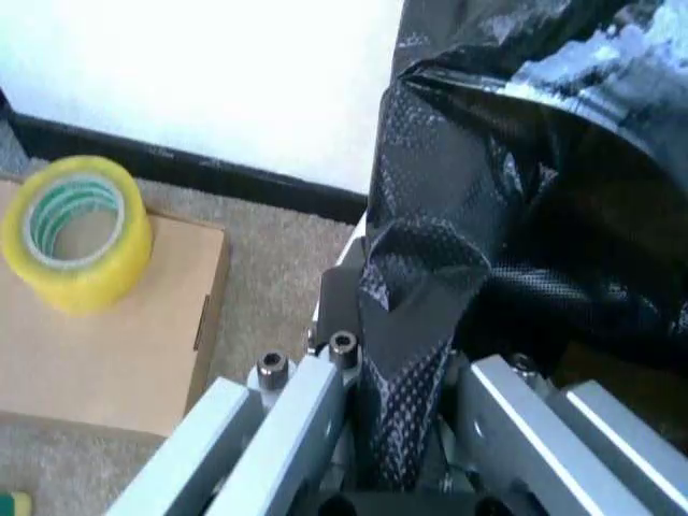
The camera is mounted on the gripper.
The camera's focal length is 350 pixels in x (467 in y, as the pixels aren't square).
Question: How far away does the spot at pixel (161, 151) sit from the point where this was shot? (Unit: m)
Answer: I'd estimate 0.455 m.

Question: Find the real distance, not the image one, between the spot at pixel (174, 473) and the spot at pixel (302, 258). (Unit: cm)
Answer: Around 43.2 cm.

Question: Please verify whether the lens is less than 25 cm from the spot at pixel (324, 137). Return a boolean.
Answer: False

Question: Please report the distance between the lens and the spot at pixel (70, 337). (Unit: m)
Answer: That's 0.341 m.

